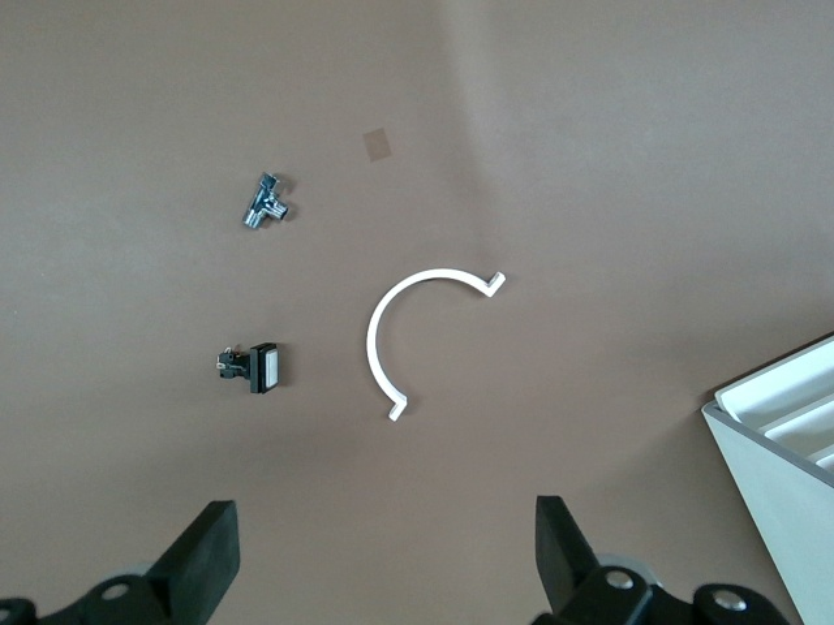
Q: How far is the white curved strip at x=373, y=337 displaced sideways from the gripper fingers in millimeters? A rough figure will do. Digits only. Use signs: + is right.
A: -42
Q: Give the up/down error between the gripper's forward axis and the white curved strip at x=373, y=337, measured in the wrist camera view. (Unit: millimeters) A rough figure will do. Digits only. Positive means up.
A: 7
